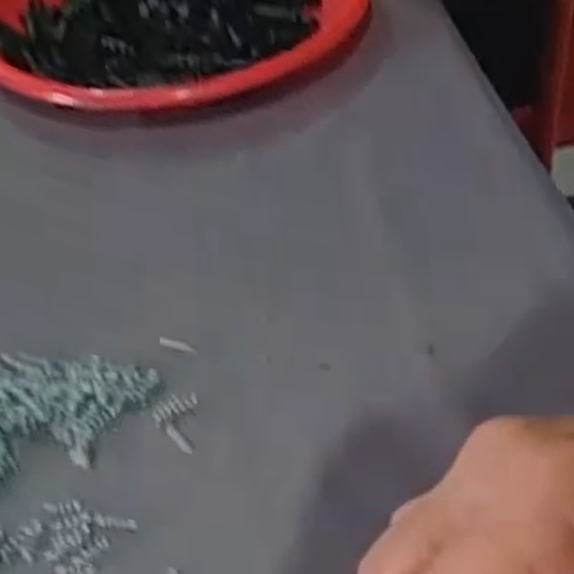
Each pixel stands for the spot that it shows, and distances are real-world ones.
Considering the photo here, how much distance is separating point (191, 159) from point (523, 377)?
0.700ft

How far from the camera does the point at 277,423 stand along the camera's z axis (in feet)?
1.231

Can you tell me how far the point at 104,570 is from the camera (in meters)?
0.334

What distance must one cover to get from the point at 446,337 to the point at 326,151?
13.9 cm

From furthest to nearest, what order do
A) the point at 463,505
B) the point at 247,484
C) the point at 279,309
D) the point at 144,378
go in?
the point at 279,309 > the point at 144,378 > the point at 247,484 > the point at 463,505

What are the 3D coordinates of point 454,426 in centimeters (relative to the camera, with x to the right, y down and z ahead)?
(6.2, 5.1, 36.2)

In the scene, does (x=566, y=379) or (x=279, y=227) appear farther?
(x=279, y=227)

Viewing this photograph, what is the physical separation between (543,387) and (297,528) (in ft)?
0.374

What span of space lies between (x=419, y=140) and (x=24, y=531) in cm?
25.6

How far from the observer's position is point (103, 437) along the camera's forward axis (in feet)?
1.236

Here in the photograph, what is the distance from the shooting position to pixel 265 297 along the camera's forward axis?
446 mm

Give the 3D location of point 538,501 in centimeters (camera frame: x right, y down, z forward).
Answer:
(5.3, 4.5, 20.4)

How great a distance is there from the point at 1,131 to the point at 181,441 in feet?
0.794

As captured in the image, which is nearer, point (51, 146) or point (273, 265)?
point (273, 265)

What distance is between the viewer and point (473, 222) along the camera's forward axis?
45.8 cm

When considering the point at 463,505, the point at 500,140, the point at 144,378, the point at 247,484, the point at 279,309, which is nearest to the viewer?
the point at 463,505

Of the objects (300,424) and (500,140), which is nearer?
(300,424)

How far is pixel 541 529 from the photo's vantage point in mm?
201

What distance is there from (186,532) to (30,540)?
0.055 meters

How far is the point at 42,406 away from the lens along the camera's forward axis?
38.6 centimetres

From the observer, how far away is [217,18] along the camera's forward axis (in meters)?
0.566

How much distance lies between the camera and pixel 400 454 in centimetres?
35.4

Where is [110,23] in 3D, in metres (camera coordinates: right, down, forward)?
(-0.098, -0.147, 0.567)
